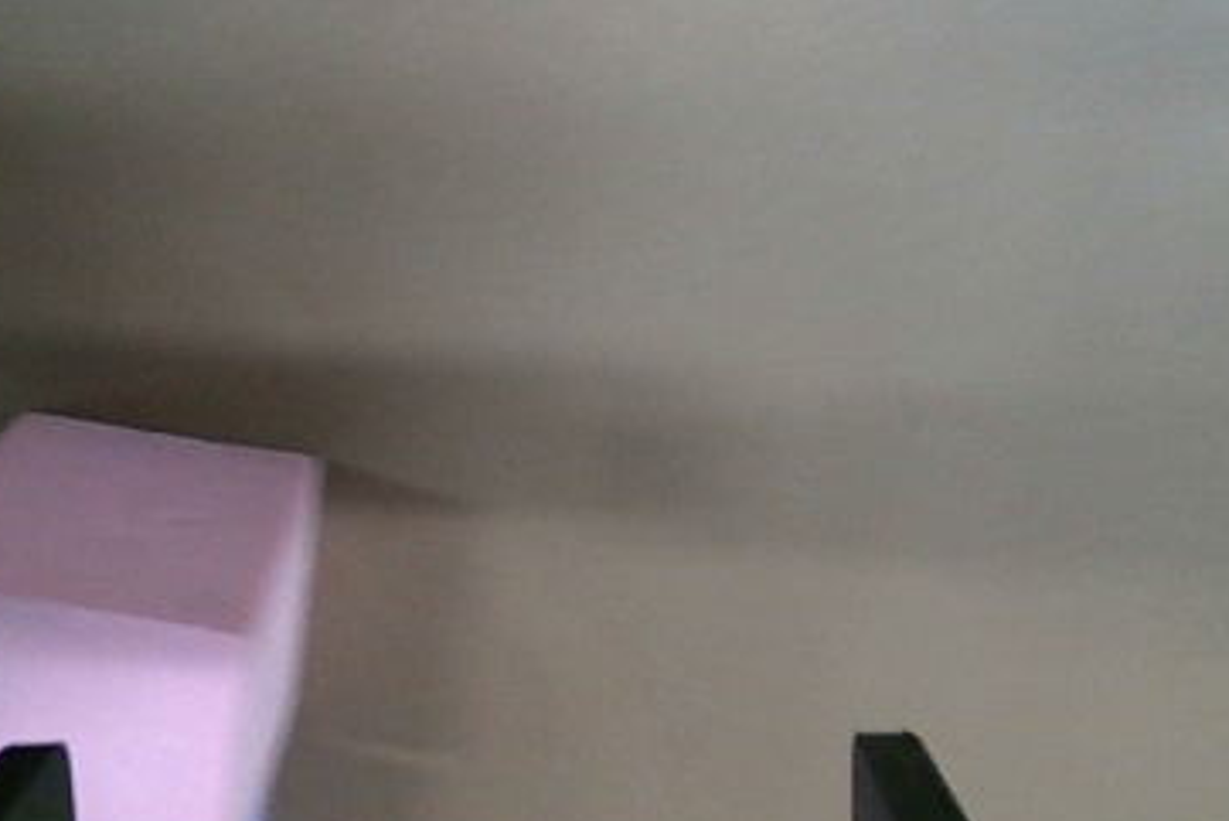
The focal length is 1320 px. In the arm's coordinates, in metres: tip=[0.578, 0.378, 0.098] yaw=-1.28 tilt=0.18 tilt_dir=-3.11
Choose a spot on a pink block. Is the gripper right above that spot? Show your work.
Pink block: at (107, 584)
Where the gripper would land: (520, 431)
Error right in the image: about -0.064 m
Error up in the image: about -0.004 m
Image right, in the arm's axes = (cos(yaw), sin(yaw)) = (cos(-1.28), sin(-1.28)) = (0.287, -0.958)
Image up, in the arm's axes = (-sin(yaw), cos(yaw)) = (0.958, 0.287)
Move = error right * image right + error up * image up = -0.064 * (0.287, -0.958) + (-0.004) * (0.958, 0.287) = (-0.022, 0.060) m
New position = tip + move = (0.578, 0.378) + (-0.022, 0.060) = (0.556, 0.438) m
Distance to move = sqrt((-0.022)^2 + 0.060^2) = 0.064 m
Lined up (within 0.02 m)? 0.064 >= 0.02, so no
